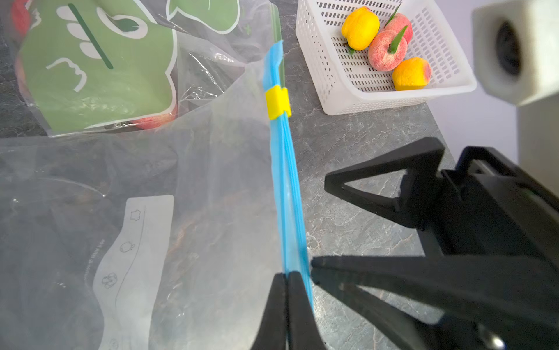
To grasp the peach at pixel (385, 61), the gripper must open about 74 millimeters.
The estimated depth of the white basket at pixel (354, 89) from the camera is 272 millimeters.
In camera coordinates, the peach at pixel (385, 61) has a depth of 417 millimeters.
